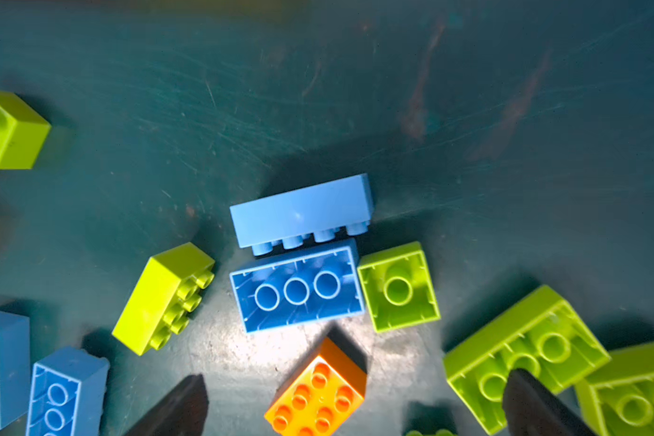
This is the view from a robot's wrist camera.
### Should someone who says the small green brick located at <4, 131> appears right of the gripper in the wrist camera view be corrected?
yes

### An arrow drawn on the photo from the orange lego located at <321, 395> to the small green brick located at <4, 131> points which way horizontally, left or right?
left

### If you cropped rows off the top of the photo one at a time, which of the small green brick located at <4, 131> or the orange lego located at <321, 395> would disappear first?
the small green brick

